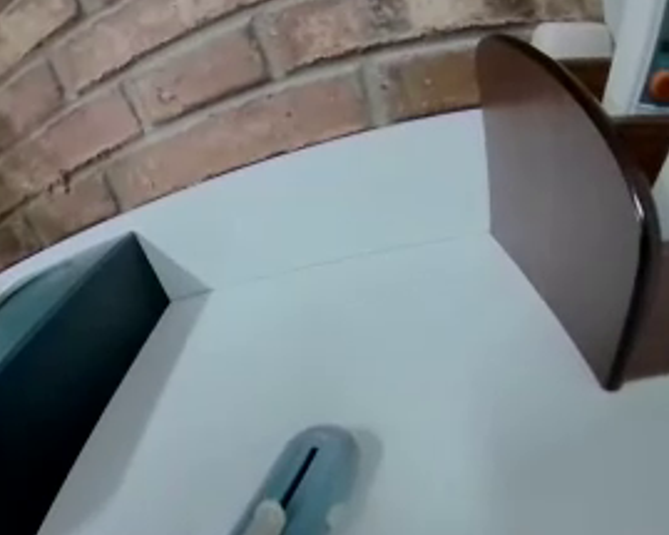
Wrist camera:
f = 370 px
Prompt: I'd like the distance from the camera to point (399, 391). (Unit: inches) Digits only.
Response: 6.3

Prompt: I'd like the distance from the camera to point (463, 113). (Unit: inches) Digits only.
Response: 9.8

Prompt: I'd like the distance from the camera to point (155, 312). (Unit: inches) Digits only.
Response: 10.8

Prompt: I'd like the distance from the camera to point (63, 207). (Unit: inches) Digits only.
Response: 13.4

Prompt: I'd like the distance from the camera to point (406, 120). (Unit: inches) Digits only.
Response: 12.6

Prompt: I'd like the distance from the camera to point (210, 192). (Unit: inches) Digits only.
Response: 10.5

